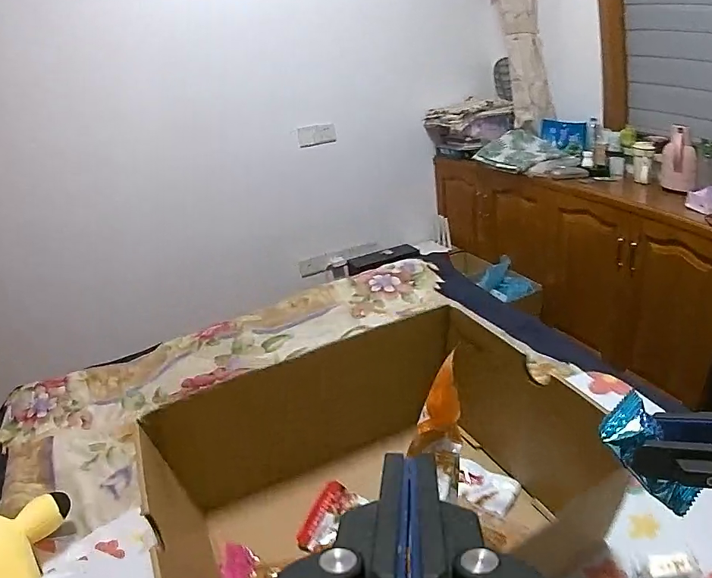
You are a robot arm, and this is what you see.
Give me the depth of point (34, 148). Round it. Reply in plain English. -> That's 1.5 m.
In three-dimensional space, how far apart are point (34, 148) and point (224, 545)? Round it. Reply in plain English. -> Just about 1.8 m.
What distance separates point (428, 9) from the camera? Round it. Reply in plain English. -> Roughly 2.0 m from the viewpoint.
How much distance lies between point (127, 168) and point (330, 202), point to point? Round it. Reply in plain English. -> That's roughly 0.9 m.
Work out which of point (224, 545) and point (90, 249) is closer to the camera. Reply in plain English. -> Point (224, 545).
